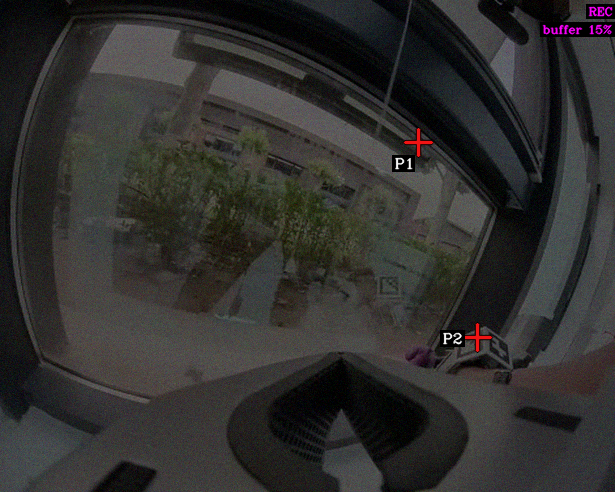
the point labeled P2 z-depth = 23.3 centimetres
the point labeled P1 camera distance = 24.9 centimetres
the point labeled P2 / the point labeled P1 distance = 33.1 centimetres
